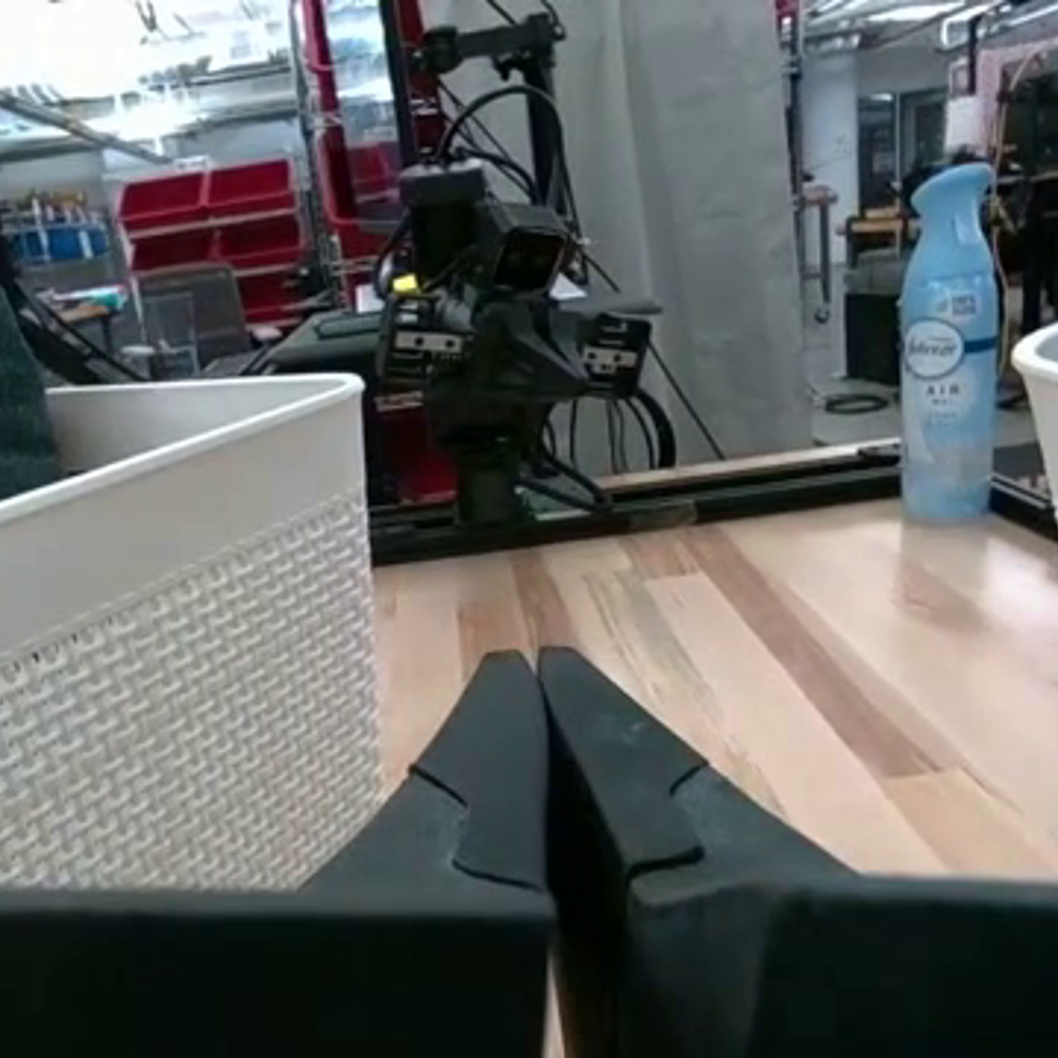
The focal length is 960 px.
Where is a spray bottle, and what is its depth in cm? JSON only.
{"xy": [950, 295], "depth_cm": 64.3}
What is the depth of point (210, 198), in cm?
615.4
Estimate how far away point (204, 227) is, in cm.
616.1
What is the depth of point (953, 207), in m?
0.629
